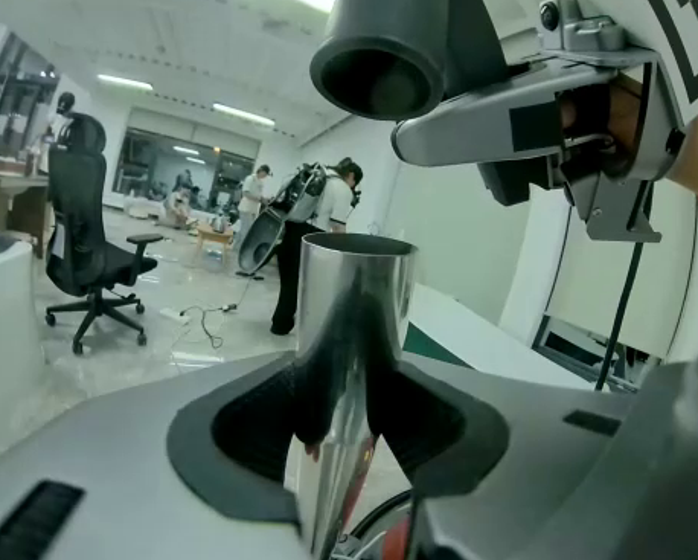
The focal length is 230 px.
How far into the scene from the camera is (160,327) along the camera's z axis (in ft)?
4.094

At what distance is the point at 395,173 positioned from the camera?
2.448 m

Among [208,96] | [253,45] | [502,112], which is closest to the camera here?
[502,112]

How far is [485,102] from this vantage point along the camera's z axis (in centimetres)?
6.8

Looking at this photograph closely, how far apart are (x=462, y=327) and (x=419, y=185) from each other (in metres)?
1.562

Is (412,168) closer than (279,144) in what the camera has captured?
Yes

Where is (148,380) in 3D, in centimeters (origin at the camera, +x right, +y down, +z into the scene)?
(-93.4, 52.4, 86.3)

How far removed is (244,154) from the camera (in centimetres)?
396.8

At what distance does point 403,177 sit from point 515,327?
1872 mm

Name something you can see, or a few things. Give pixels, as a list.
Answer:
- shiny metal wand (357, 312)

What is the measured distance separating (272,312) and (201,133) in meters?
4.154

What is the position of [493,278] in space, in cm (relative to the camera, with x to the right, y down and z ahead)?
(104.6, 1.7, 155.3)

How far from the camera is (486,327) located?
4.121ft

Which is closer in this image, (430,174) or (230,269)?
(430,174)

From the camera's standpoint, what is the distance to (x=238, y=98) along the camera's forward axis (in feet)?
10.387

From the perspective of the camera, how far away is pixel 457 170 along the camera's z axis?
1803 mm

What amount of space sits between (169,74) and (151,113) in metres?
1.155

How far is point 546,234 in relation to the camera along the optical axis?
3.621 ft
